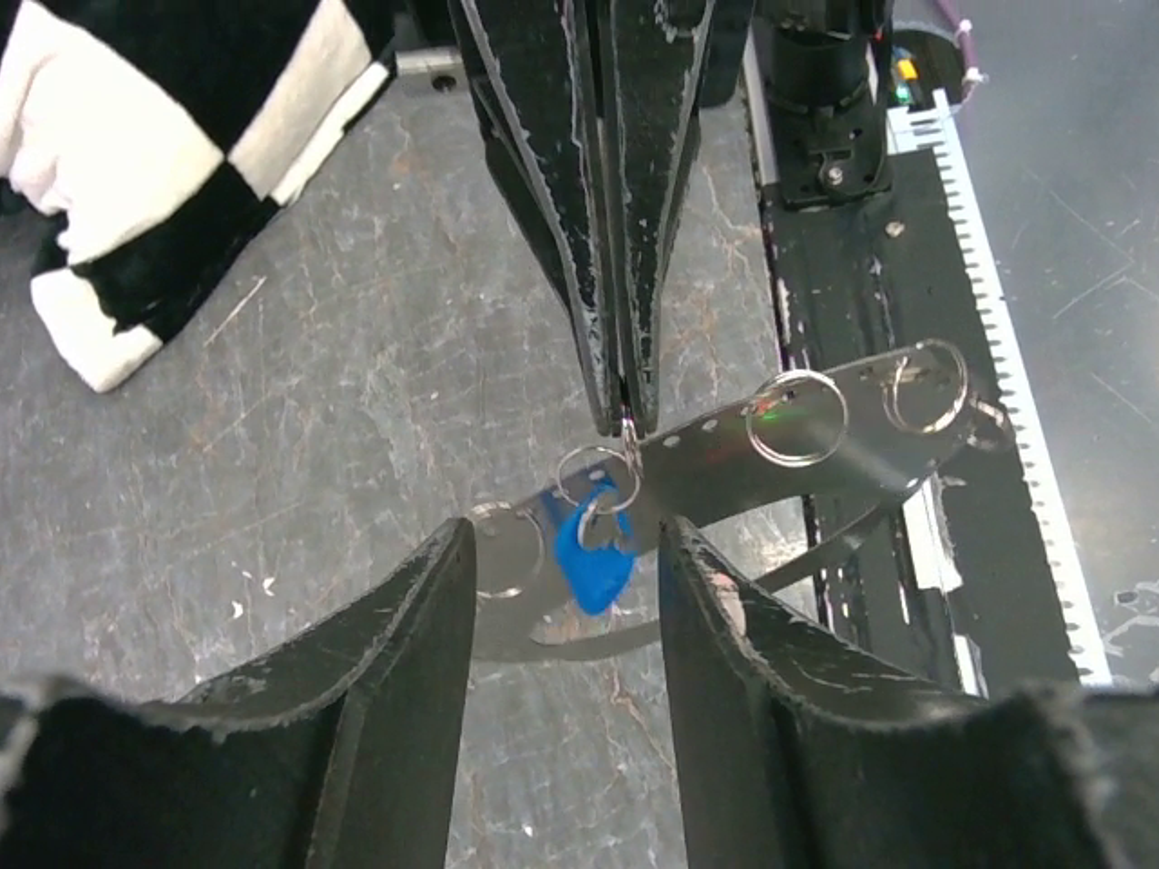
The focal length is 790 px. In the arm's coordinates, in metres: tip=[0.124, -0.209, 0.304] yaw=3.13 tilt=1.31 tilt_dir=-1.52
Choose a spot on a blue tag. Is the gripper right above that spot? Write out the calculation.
Blue tag: pixel (596, 569)
Going straight down, the gripper lands at: (592, 566)
Gap right in the picture ≈ 0.000 m
Gap up in the picture ≈ 0.000 m
Picture right, in the arm's axes = (cos(yaw), sin(yaw)) = (cos(3.13), sin(3.13)) = (-1.000, 0.012)
Picture up, in the arm's axes = (-sin(yaw), cos(yaw)) = (-0.012, -1.000)
Move = gap right × picture right + gap up × picture up = 0.000 × (-1.000, 0.012) + 0.000 × (-0.012, -1.000) = (0.000, 0.000) m
Goal = tip + move = (0.124, -0.209) + (0.000, 0.000) = (0.124, -0.209) m
Length of the move = √(0.000² + 0.000²) = 0.000 m
Lined up (within 0.02 m)? 0.000 < 0.02, so yes
